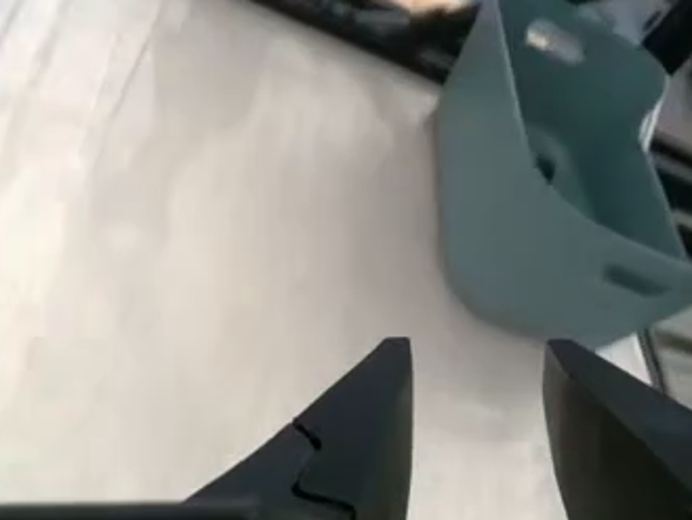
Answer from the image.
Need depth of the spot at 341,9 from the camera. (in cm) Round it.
59 cm
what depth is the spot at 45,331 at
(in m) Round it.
0.33 m
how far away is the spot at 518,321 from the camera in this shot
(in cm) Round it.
47 cm
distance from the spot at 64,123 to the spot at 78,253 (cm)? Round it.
9 cm
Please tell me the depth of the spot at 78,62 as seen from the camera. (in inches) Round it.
18 in
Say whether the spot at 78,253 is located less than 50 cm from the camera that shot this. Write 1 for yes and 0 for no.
1
